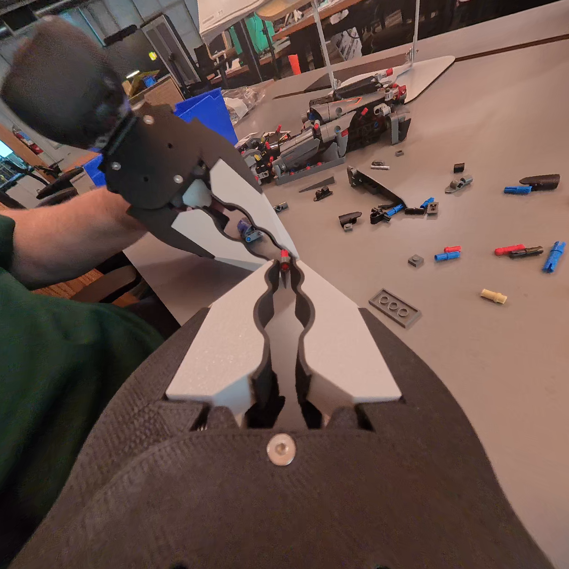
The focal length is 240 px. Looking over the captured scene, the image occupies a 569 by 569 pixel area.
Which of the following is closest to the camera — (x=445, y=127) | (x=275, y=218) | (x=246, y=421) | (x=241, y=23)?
(x=246, y=421)

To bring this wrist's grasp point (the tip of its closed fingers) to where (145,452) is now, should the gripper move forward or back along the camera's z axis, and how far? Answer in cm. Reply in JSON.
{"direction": "back", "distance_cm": 10.0}

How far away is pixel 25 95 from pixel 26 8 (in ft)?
24.65

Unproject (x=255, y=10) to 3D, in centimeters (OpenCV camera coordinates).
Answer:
(-4.7, -44.0, 38.3)

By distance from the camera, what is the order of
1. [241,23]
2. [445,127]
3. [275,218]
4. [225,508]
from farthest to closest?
1. [241,23]
2. [445,127]
3. [275,218]
4. [225,508]

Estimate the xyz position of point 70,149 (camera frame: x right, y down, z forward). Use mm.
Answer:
(-4378, -2750, 4875)

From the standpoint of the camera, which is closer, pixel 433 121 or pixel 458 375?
pixel 458 375

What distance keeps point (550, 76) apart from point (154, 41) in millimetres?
1928

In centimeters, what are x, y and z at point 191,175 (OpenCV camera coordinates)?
(-7.0, -8.3, 18.2)

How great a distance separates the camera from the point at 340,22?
158.1 centimetres

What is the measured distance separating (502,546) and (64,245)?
38.9 cm

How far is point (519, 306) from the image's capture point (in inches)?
5.67

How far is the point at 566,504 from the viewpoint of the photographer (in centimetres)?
9.5

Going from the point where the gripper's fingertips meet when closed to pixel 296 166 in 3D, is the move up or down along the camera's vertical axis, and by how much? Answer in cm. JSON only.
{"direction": "up", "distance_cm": 15.3}

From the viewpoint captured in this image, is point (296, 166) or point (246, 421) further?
point (296, 166)

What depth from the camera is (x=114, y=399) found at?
2.45 inches

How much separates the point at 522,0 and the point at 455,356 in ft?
4.07

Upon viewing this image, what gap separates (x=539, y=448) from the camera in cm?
10.7

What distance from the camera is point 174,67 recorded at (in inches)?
57.76

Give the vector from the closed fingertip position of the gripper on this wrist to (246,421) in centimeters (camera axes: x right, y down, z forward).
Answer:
(-2.7, 10.8, 0.9)

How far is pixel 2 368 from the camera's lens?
140 millimetres

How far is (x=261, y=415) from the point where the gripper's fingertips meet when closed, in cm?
10.5

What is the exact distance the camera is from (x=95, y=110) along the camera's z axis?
0.10 metres

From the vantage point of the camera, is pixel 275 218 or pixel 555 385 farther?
pixel 275 218

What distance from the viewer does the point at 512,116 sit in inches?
10.01

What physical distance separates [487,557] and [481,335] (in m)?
0.14

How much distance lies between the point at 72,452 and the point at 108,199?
8.68 inches
